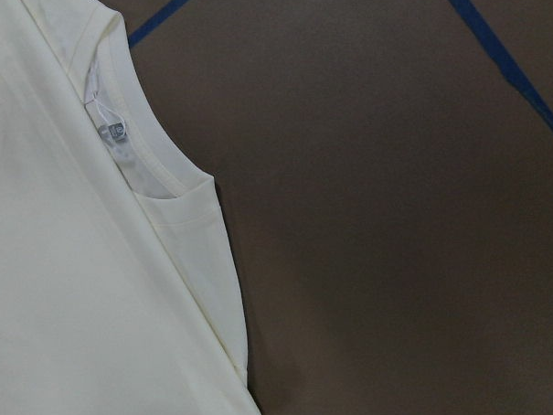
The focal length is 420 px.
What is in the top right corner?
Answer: a strip of blue tape
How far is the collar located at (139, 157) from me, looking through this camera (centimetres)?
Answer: 33.2 cm
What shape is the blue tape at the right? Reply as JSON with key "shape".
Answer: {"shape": "long narrow strip"}
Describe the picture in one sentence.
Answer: A folded white garment with a visible neckline and tag lies on a dark brown surface marked with strips of blue tape.
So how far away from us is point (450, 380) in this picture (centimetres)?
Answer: 26.4 cm
